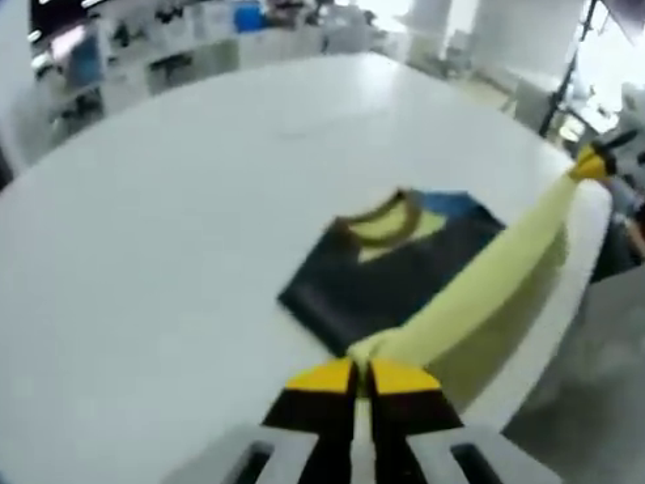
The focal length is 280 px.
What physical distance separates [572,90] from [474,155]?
70.7cm

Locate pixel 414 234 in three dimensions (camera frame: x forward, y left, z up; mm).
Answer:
(353, -120, 10)

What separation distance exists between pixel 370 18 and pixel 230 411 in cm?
340.6

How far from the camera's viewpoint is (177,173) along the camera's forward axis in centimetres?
44.8

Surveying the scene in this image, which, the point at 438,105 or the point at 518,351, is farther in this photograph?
the point at 438,105

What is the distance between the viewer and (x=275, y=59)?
2.024 meters

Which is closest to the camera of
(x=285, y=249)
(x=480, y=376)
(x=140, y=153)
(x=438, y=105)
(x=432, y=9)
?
(x=480, y=376)

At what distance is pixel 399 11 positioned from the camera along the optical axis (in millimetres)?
3327

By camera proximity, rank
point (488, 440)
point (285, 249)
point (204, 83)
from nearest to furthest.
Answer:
point (488, 440)
point (285, 249)
point (204, 83)

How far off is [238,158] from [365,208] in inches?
9.82

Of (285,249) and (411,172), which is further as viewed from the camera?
(411,172)

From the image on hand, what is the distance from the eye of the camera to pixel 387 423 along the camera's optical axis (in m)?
0.066

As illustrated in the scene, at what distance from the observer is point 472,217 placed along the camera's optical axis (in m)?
0.369

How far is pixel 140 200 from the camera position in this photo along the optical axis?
0.404 meters

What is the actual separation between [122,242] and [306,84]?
2.174ft

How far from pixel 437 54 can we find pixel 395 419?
4356 millimetres

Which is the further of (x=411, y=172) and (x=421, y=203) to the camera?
(x=411, y=172)

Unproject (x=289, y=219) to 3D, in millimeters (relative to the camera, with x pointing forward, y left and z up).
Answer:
(376, 45, 31)

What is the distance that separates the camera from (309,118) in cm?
58.0

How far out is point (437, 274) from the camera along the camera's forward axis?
307 millimetres

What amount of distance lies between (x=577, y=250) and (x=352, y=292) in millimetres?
427

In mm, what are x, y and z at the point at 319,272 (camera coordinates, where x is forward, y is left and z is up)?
(310, 3, -34)

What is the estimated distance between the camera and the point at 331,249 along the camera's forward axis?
0.333 meters
